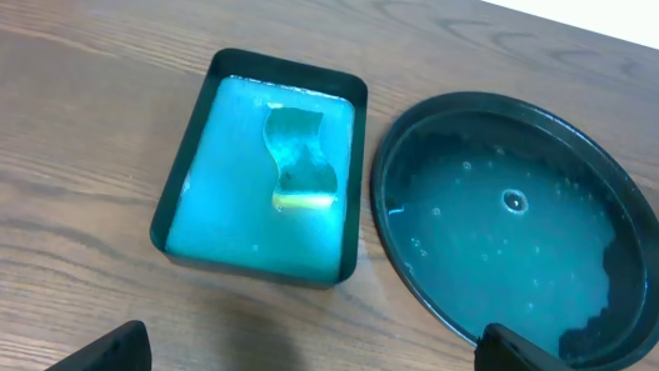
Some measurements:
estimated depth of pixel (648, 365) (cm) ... 42.4
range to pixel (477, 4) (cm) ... 72.1
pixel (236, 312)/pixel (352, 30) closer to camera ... pixel (236, 312)
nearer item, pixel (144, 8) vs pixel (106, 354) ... pixel (106, 354)
